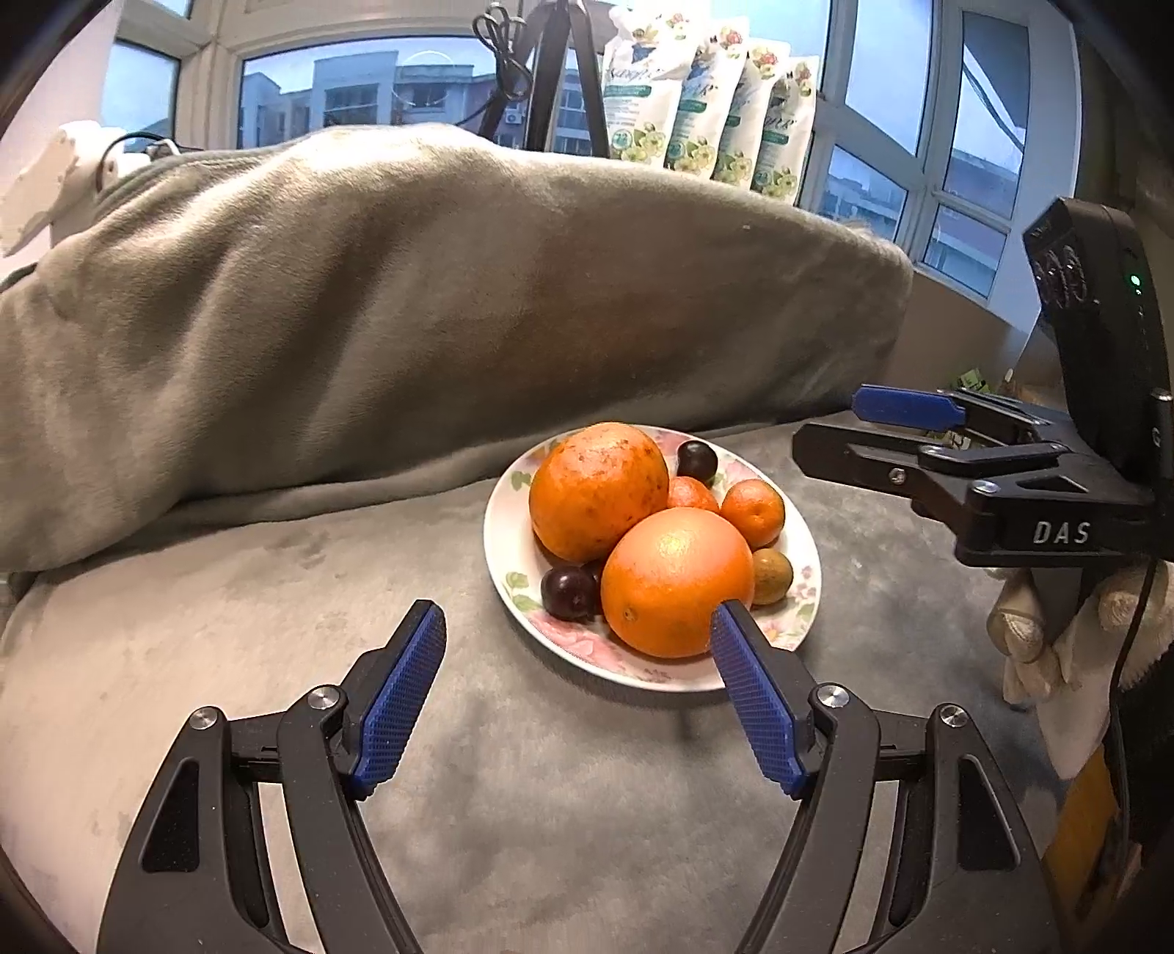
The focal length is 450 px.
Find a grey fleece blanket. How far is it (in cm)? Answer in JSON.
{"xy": [336, 319], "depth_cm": 19.2}
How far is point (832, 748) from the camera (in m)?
0.060
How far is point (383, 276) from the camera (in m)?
0.192
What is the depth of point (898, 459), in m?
0.105
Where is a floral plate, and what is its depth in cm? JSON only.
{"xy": [515, 558], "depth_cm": 21.4}
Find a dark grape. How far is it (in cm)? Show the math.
Location: (569, 588)
Edge pixels: (569, 566), (569, 621)
Size in the image = 621 − 566 = 55 px
Actual size ≈ 2.4 cm
Distance = focal length × actual size / size in the image = 450 × 2.4 / 55 = 19.6 cm
